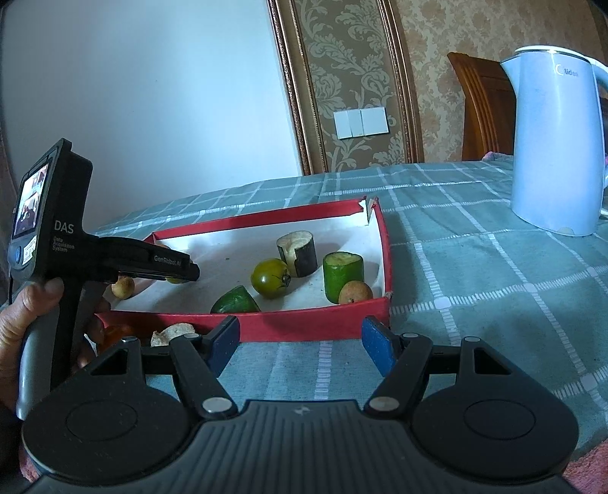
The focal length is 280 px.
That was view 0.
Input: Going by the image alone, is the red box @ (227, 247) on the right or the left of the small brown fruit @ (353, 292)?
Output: Left
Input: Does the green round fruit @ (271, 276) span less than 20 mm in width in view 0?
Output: No
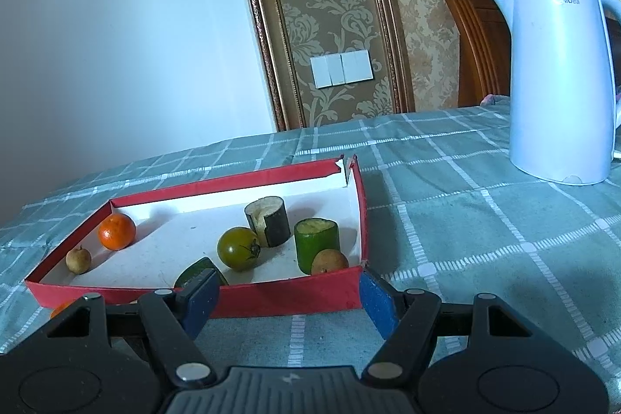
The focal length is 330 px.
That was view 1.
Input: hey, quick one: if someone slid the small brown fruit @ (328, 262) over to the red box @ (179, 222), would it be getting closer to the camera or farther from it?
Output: Farther
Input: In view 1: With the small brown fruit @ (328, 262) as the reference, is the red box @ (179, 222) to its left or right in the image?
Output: Left
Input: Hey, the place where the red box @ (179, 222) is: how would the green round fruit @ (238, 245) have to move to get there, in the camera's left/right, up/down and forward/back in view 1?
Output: Left by 87 mm; up by 9 mm; forward by 111 mm
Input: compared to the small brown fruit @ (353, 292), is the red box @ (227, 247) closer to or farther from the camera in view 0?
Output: Farther
